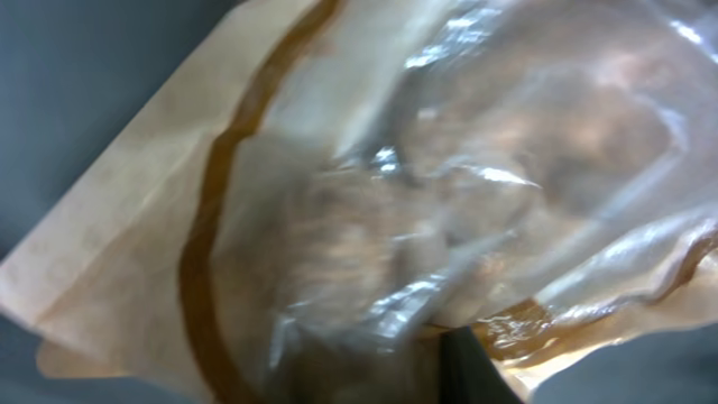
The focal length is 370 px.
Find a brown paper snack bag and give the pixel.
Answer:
(336, 192)

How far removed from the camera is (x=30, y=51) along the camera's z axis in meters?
0.064

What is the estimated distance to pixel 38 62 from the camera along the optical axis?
0.215 feet

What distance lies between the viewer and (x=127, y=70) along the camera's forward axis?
2.93 inches

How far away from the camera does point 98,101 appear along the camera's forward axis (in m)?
0.075

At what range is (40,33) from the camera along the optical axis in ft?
0.208
